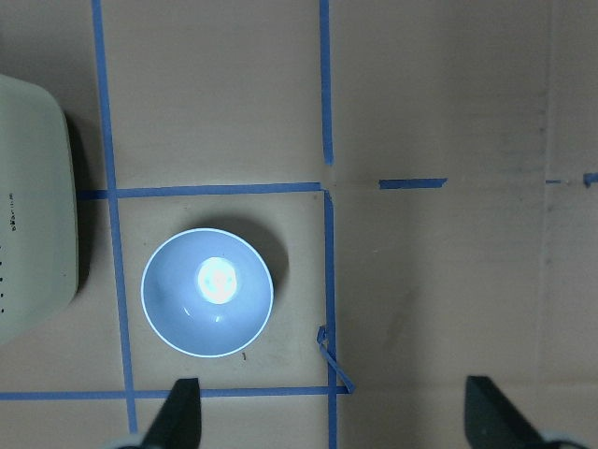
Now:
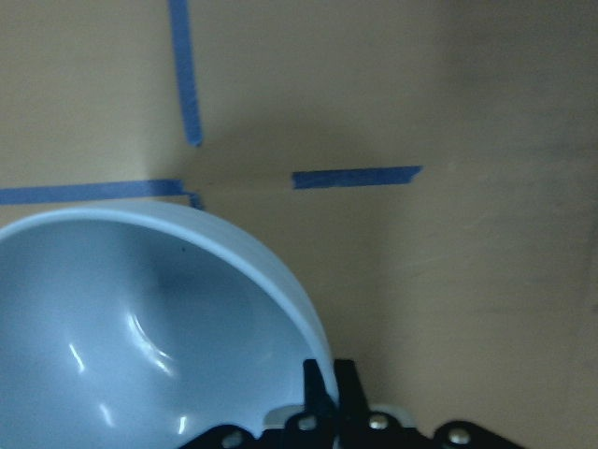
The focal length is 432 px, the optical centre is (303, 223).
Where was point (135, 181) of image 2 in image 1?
[297, 183]
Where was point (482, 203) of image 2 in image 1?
[480, 198]
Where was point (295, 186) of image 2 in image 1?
[380, 188]
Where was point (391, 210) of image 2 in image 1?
[431, 202]
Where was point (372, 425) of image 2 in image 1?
on the gripper
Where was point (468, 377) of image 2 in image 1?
[477, 303]
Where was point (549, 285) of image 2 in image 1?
[520, 246]
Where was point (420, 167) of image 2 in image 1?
[446, 179]
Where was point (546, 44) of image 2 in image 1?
[508, 118]
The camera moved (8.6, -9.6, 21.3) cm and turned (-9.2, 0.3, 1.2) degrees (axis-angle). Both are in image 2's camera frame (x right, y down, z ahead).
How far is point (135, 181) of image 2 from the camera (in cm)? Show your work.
Same point in image 1: (297, 183)
Lens distortion: small
Without the rotation = (297, 183) rotated by (9.2, -0.3, -1.2) degrees = (293, 112)
Parallax in x = 293 - 135 = 158 px
Pixels from centre = 293 - 303 = -10 px
Depth = (focal length * move right - pixels from centre * move ahead) / parallax = (432 * 8.6 - (-10) * 21.3) / 158 = (3715.2 - (-213)) / 158 = 3928.2 / 158 = 24.9 cm
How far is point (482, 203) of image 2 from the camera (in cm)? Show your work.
Same point in image 1: (480, 198)
Lens distortion: small
Without the rotation = (480, 198) rotated by (9.2, -0.3, -1.2) degrees = (480, 123)
Parallax in y = 123 - 203 = -80 px
Pixels from centre = 123 - 223 = -100 px
Depth = (focal length * move down - pixels from centre * move ahead) / parallax = (432 * (-9.6) - (-100) * 21.3) / (-80) = (-4147.2 - (-2130)) / (-80) = -2017.2 / (-80) = 25.2 cm
